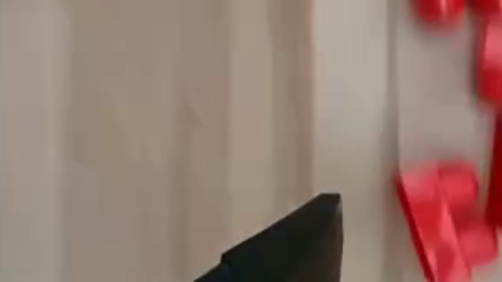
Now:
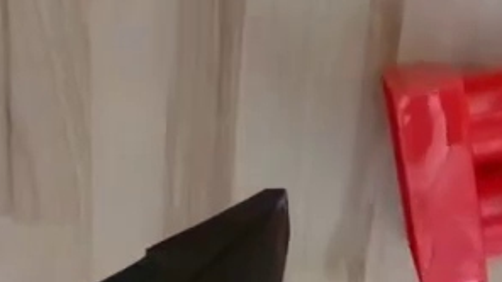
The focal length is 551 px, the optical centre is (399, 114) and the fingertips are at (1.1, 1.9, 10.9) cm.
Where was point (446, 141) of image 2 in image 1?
[434, 200]
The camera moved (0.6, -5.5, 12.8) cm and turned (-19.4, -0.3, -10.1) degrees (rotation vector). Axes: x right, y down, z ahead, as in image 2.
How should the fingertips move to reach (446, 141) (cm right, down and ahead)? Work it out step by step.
Same point in image 1: (434, 200)
Lens distortion: small
Without the rotation = (434, 200) rotated by (19.4, 0.3, 10.1) degrees = (438, 18)
Disparity in y = 18 - 141 = -123 px
Pixels from centre = 18 - 114 = -96 px
Depth = (focal length * move down - pixels from centre * move ahead) / disparity = (551 * (-5.5) - (-96) * 12.8) / (-123) = (-3030.5 - (-1228.8)) / (-123) = -1801.7 / (-123) = 14.6 cm
Right of the camera = (x - centre x) * depth / focal length = (446 - 399) * 14.6 / 551 = 1.2 cm
Down from the camera = (y - centre y) * depth / focal length = (141 - 114) * 14.6 / 551 = 0.7 cm
From the fingertips = (right, down, depth) - fingertips = (1.2, 0.7, 14.6) - (1.1, 1.9, 10.9) = (0.1, -1.2, 3.7) cm
Between the fingers? no
